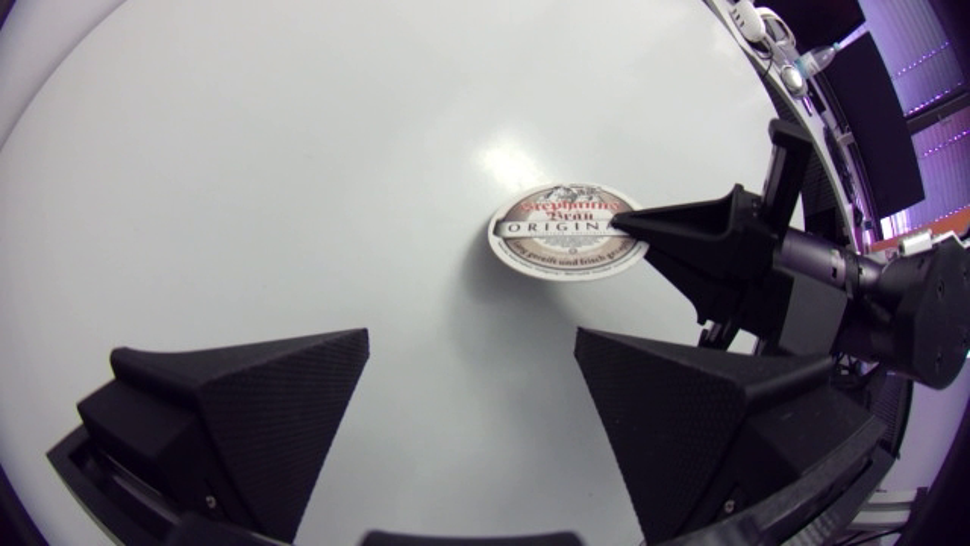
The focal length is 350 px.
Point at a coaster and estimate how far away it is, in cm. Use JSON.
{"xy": [564, 238], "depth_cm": 19.3}
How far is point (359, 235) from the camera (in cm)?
21.4
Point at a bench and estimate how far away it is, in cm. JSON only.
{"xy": [305, 152], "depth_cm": 21.4}
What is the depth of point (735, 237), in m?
0.127
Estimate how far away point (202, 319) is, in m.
0.171
